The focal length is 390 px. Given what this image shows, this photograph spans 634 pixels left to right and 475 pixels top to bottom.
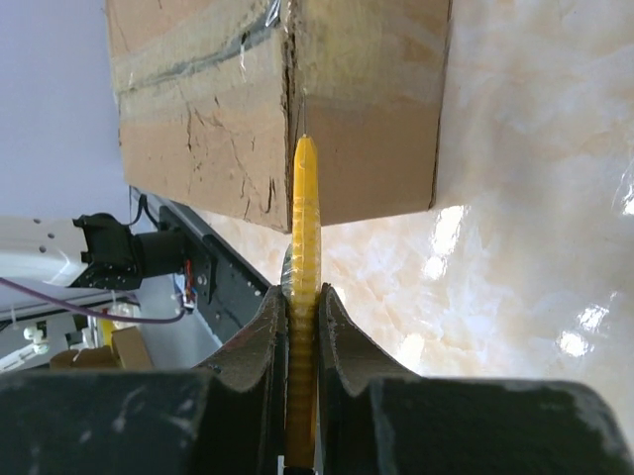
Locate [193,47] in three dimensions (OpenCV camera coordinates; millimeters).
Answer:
(-70, -110, 219)

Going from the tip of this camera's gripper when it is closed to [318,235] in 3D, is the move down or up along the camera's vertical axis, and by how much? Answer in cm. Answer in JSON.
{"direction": "up", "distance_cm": 2.2}

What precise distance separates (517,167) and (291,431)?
159 mm

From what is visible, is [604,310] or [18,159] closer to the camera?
[604,310]

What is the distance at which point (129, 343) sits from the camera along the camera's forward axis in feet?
2.657

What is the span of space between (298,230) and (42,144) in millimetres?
735

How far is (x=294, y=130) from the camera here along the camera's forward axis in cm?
16.2

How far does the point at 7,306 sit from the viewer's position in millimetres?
757

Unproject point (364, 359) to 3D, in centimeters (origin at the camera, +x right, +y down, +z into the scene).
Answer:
(1.0, 2.5, 8.1)

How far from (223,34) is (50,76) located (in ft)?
2.029

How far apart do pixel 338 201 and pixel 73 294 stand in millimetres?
789

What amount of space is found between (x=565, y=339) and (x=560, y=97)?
4.35 inches

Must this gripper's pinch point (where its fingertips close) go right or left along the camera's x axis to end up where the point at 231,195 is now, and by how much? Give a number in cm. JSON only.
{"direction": "left", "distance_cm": 4.2}

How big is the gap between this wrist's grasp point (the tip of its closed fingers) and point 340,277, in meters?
0.158

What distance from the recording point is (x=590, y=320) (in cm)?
17.1

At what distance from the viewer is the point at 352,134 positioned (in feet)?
0.590

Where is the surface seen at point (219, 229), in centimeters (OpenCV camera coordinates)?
(-11.9, -1.4, 47.5)

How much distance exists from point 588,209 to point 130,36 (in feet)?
1.080

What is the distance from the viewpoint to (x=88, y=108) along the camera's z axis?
2.244 ft

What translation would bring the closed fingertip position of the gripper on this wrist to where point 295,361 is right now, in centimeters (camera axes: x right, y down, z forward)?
(-0.2, 1.4, -3.9)

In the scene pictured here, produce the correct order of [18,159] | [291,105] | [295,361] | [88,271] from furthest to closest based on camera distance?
[18,159] → [88,271] → [291,105] → [295,361]

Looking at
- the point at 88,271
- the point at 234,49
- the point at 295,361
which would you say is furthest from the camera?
the point at 88,271

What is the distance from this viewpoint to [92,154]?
721 mm

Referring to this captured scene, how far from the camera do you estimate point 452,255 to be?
0.729 feet

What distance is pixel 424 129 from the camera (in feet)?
0.693

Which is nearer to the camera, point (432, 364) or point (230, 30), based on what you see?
point (230, 30)

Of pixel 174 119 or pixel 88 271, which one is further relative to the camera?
pixel 88 271
